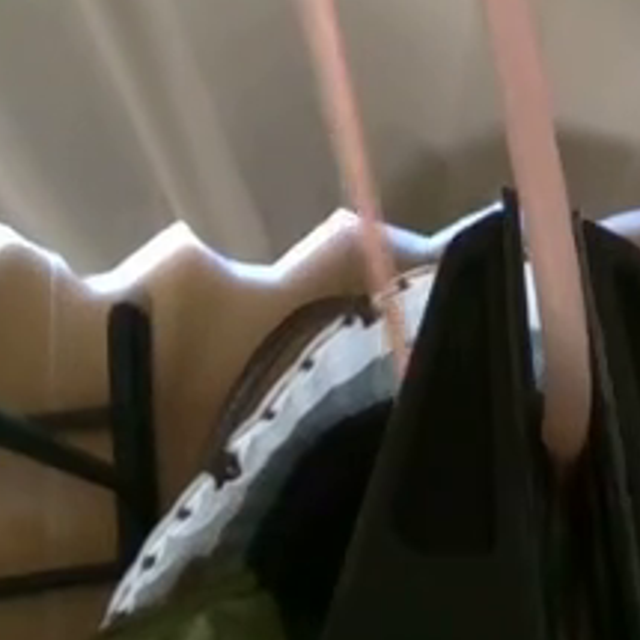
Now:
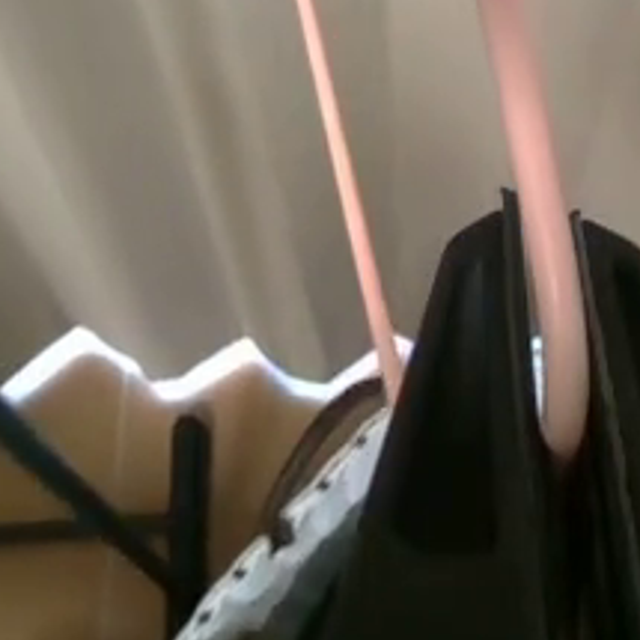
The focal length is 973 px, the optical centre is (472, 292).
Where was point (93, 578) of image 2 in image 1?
[38, 478]
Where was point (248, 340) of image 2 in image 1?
[182, 224]
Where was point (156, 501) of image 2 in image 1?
[95, 394]
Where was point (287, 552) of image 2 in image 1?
[234, 481]
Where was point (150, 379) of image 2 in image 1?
[79, 274]
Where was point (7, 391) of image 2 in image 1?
out of view
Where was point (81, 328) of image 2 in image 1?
out of view
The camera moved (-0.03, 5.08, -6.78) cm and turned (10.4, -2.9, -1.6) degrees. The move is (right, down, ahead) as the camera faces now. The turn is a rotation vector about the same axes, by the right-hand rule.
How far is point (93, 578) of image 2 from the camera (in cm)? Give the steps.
Match in image 1: (38, 478)
Lens distortion: small
Without the rotation = (38, 478) rotated by (-10.4, 2.9, 1.6) degrees = (68, 651)
Parallax in y = 651 - 578 = 73 px
Pixels from centre = 651 - 292 = 359 px
Depth = (focal length * move down - pixels from centre * move ahead) / parallax = (973 * 5.08 - 359 * (-6.78)) / 73 = (4942.84 - (-2434.02)) / 73 = 7376.86 / 73 = 101.1 cm
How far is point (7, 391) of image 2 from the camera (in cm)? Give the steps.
Match in image 1: out of view, so can't triangulate
Estimated depth: about 107.4 cm
